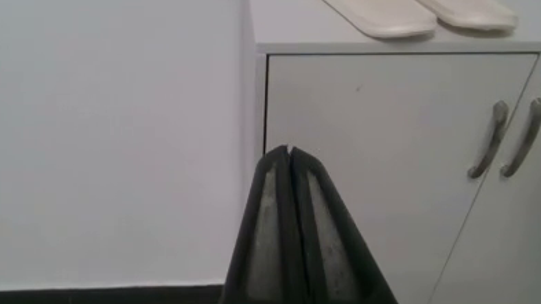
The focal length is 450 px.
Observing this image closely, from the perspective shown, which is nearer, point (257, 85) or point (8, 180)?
point (257, 85)

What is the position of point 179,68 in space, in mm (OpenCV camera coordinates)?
(-128, -115, 617)

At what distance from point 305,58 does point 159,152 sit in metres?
0.396

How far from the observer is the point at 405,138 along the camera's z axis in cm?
41.3

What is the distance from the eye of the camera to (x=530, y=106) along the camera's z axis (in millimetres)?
410

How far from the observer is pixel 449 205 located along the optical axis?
473mm

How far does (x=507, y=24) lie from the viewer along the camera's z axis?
36.7 cm

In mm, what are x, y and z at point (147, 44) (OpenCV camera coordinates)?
(-166, -142, 595)

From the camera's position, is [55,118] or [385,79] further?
[55,118]

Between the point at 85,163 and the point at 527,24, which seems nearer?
the point at 527,24

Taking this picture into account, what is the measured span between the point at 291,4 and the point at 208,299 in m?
0.659

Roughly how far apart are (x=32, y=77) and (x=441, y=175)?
1.749ft

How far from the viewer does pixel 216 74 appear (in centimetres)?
62.7

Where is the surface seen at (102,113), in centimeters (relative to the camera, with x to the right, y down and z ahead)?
(-24.7, -5.6, 64.1)

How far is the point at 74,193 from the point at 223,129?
0.271m

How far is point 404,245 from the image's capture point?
1.652 ft

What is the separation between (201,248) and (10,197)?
1.100 ft

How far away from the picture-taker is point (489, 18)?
36.3cm

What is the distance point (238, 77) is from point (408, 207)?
29.7 centimetres

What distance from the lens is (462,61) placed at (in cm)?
37.6

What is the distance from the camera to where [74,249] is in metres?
0.785
